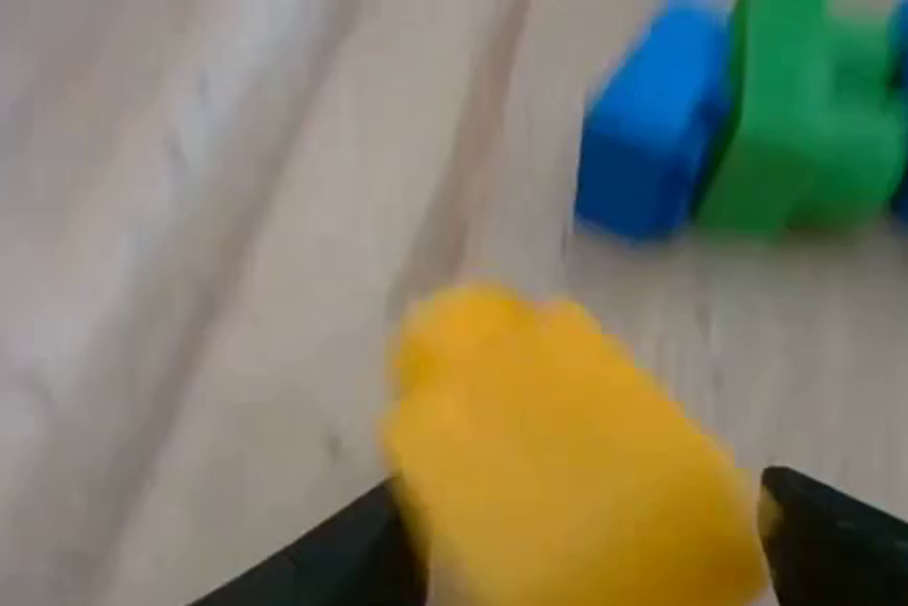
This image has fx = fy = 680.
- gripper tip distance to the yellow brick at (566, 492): 0.022 m
